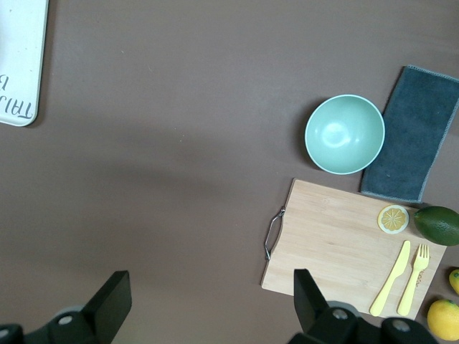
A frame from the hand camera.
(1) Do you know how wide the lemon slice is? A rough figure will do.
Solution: 0.06 metres
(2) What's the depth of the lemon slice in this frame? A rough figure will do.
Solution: 0.53 metres
